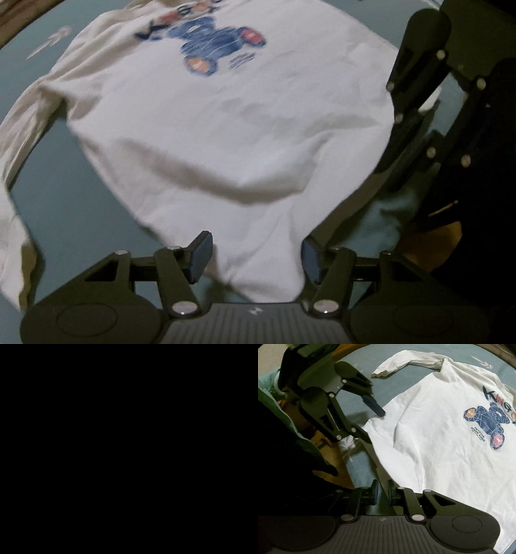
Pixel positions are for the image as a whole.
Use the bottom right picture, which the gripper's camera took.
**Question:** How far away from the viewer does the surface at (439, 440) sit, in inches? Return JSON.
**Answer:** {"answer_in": 7}

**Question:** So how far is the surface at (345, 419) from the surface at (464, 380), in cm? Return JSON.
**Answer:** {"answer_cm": 31}

